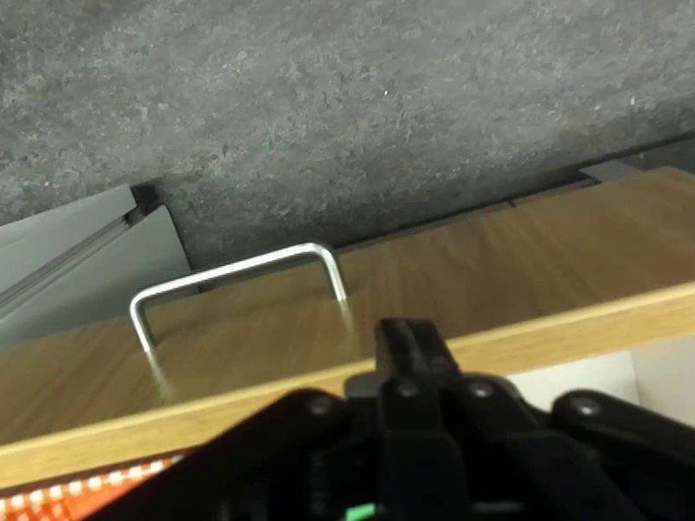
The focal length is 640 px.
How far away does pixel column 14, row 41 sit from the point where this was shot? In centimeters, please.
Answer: Approximately 103.9 centimeters.
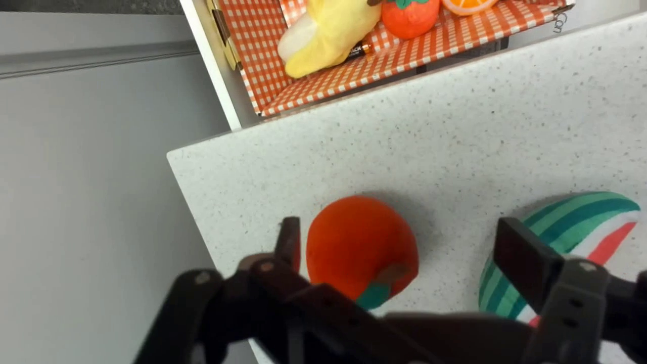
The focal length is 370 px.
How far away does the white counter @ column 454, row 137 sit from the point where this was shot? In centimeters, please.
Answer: Approximately 25.5 centimeters.
